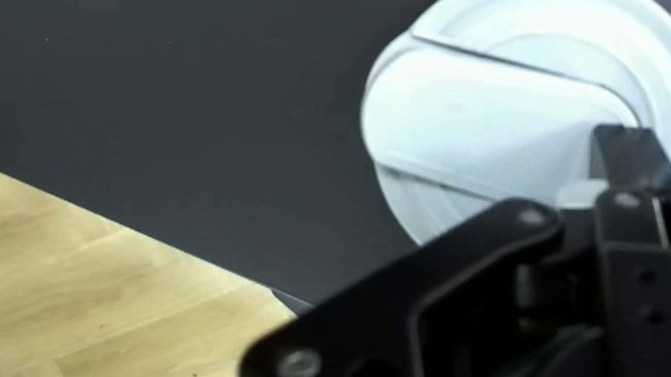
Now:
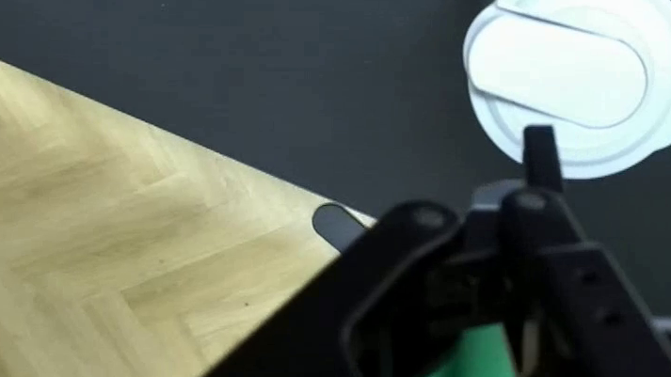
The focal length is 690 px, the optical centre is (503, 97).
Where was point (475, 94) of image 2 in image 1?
[383, 172]
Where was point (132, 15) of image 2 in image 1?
[6, 51]
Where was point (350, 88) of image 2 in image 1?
[276, 144]
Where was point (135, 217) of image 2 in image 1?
[75, 277]
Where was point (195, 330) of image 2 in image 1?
out of view
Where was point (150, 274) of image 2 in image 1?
[89, 340]
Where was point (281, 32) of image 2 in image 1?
[191, 74]
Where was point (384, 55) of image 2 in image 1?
[318, 104]
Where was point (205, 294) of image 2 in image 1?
[150, 364]
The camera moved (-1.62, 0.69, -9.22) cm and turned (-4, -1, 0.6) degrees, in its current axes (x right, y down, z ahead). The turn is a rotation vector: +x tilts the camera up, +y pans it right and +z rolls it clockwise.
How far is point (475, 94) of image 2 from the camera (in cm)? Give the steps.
Match in image 1: (383, 172)
Lens distortion: small
Without the rotation = (383, 172) rotated by (4, 1, -0.6) degrees = (396, 125)
Shift in x = 396 - 475 = -79 px
Pixels from centre = 396 - 503 = -107 px
Depth = (focal length * move right - pixels from centre * move ahead) / shift = (690 * (-1.62) - (-107) * (-9.22)) / (-79) = (-1117.8 - 986.54) / (-79) = -2104.34 / (-79) = 26.6 cm
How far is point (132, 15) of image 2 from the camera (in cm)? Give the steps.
Match in image 1: (6, 51)
Lens distortion: small
Without the rotation = (6, 51) rotated by (4, 1, -0.6) degrees = (20, 8)
Shift in x = 20 - 132 = -112 px
Pixels from centre = 20 - 503 = -483 px
Depth = (focal length * move right - pixels from centre * move ahead) / shift = (690 * (-1.62) - (-483) * (-9.22)) / (-112) = (-1117.8 - 4453.26) / (-112) = -5571.06 / (-112) = 49.7 cm
